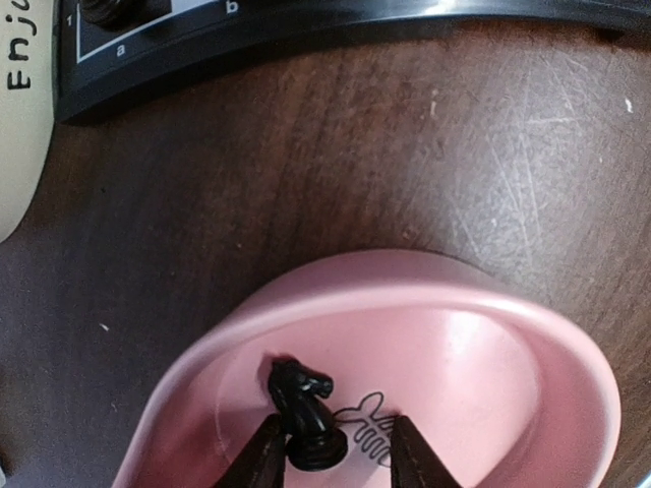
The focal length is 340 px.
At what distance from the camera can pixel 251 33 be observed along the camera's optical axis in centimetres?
6.5

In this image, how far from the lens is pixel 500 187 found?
85 millimetres

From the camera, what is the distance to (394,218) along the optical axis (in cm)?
8.9

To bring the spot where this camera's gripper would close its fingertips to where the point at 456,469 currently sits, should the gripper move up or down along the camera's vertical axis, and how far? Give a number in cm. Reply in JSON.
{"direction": "down", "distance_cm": 2.1}

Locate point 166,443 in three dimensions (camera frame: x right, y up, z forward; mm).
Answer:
(-45, -51, 75)

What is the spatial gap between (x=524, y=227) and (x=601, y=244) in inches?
1.24

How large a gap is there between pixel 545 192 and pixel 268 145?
0.079 m

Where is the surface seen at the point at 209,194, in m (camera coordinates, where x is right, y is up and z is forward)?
(-0.035, 0.017, 0.090)

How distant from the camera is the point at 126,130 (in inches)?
3.41

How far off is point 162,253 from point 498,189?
0.099 meters

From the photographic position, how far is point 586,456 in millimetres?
66

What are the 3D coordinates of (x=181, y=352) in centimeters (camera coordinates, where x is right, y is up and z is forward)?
(-5.1, -3.3, 10.3)

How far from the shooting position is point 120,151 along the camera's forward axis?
8.8 cm

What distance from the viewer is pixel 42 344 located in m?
0.109

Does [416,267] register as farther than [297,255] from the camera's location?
No

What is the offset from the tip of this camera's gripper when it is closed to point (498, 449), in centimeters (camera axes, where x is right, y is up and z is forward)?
(5.5, -1.4, 0.2)

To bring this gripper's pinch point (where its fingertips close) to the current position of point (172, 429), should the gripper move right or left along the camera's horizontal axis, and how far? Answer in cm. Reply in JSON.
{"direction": "left", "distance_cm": 4.4}

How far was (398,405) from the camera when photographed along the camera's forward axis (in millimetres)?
92

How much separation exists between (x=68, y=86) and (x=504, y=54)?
12.3 centimetres

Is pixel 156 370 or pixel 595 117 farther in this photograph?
pixel 156 370

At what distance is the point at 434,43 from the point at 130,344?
0.444 feet

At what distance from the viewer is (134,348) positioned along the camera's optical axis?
10.4 centimetres

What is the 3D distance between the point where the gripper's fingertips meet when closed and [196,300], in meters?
0.058

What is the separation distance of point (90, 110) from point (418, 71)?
9.1cm

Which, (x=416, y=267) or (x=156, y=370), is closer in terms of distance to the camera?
(x=416, y=267)
